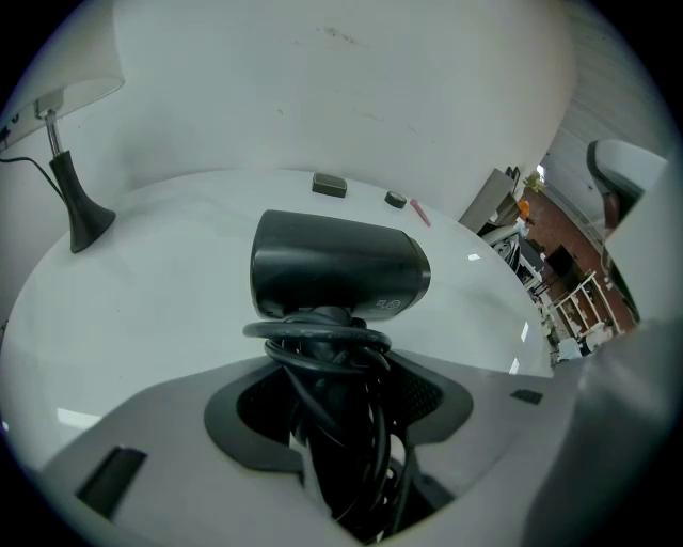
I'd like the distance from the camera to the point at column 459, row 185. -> 57.1 centimetres
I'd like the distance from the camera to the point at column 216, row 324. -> 10.8 centimetres
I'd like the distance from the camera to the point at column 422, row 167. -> 44.9 centimetres
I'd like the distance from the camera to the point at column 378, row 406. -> 8.2 centimetres
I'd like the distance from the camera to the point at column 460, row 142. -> 40.1 centimetres
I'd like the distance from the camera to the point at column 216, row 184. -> 23.1 centimetres
